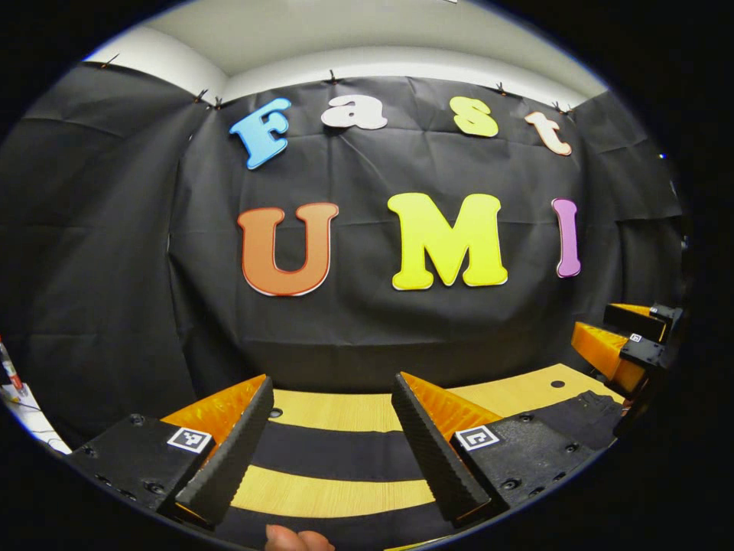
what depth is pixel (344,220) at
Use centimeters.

67.1 cm

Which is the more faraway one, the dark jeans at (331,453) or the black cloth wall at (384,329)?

the black cloth wall

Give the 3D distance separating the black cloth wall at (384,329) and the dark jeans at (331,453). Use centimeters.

38.9 cm

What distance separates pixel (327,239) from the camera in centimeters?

66.0 cm

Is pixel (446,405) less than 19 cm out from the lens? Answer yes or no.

yes

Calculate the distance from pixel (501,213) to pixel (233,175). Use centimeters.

89.4 cm

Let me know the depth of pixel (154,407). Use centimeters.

43.5 cm

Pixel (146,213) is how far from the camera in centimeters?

50.7 cm

